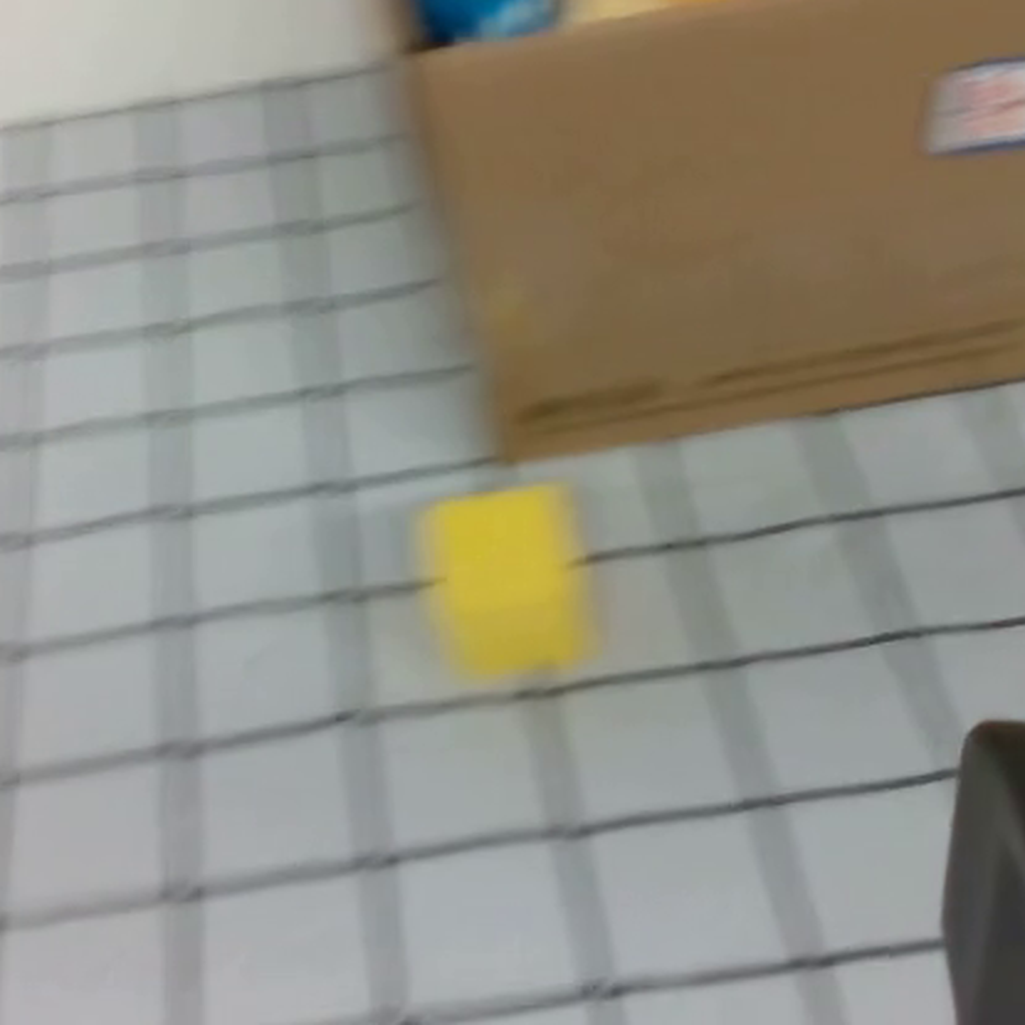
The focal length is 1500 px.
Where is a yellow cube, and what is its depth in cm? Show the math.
Pixel: (507, 594)
Edge pixels: (489, 495), (520, 670)
Span in the image = sqrt((520 - 489)**2 + (670 - 495)**2) = 178 px
True span ~ 4.7 cm
Distance from the camera = focal length * true span / span in the image = 1500 * 4.7 / 178 = 39.6 cm
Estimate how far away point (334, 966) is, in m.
0.359
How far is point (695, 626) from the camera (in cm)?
40.9
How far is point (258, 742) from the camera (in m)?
0.400
